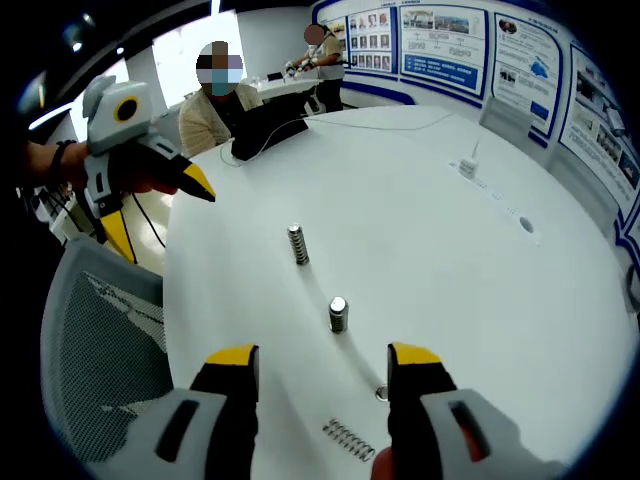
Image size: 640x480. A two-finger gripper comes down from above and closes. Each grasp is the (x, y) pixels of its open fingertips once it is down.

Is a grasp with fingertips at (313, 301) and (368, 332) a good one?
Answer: Yes

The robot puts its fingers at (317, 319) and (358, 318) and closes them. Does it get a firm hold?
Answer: Yes

